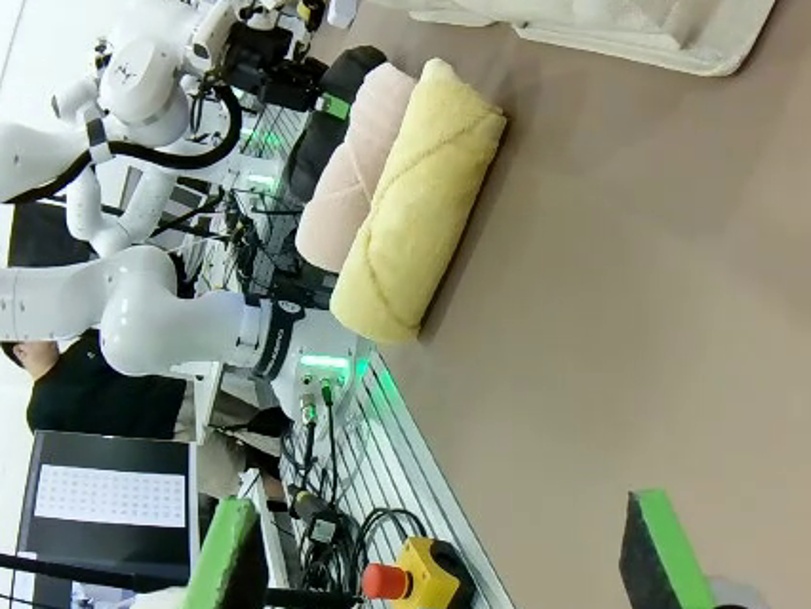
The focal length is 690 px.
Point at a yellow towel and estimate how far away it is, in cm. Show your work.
Pixel: (444, 149)
Edges: (368, 338), (469, 85)
Size in the image = sqrt((469 - 368)^2 + (338 - 85)^2) = 272 px
Actual size: about 21.8 cm
Distance from the camera = focal length * actual size / size in the image = 690 * 21.8 / 272 = 55.3 cm
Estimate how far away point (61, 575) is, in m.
0.64
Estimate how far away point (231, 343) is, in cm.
101.7
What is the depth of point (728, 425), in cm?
29.2
